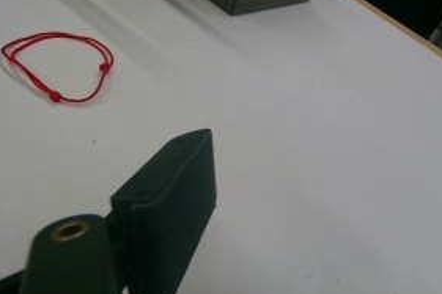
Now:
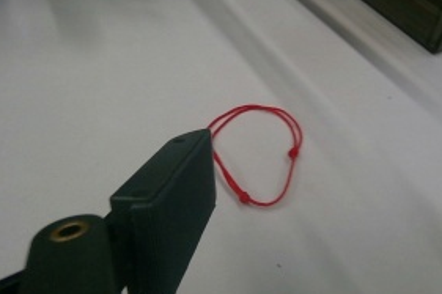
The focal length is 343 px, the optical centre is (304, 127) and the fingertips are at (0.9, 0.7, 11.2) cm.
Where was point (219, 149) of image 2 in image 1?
[23, 62]
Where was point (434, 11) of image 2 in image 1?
out of view
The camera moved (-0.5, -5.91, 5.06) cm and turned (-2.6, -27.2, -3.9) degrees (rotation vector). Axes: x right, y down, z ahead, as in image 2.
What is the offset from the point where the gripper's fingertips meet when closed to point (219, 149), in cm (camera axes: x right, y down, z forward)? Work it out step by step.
Match in image 1: (23, 62)
Lens distortion: small
Corrected for the turn = (23, 62) rotated by (2.6, 27.2, 3.9) degrees = (233, 50)
Parallax in y = 50 - 149 = -99 px
Pixels from centre = 50 - 127 = -77 px
Depth = (focal length · move down - pixels from centre · move ahead) / parallax = (343 · (-5.91) - (-77) · 5.06) / (-99) = (-2027.13 - (-389.62)) / (-99) = -1637.51 / (-99) = 16.5 cm
Right of the camera = (x - centre x) · depth / focal length = (219 - 304) · 16.5 / 343 = -4.1 cm
Down from the camera = (y - centre y) · depth / focal length = (149 - 127) · 16.5 / 343 = 1.1 cm
Offset = (right, down, depth) - fingertips = (-4.1, 1.1, 16.5) - (0.9, 0.7, 11.2) = (-5.0, 0.4, 5.3) cm
Between the fingers? no
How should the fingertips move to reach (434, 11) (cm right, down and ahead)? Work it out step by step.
Match in image 1: out of view, so can't triangulate
Estimated depth ≈ 22.3 cm
Right of the camera = (x - centre x) · depth / focal length = (434 - 304) · 22.3 / 343 = 8.5 cm
Down from the camera = (y - centre y) · depth / focal length = (11 - 127) · 22.3 / 343 = -7.5 cm
Offset = (right, down, depth) - fingertips = (8.5, -7.5, 22.3) - (0.9, 0.7, 11.2) = (7.6, -8.2, 11.1) cm
Between the fingers? no
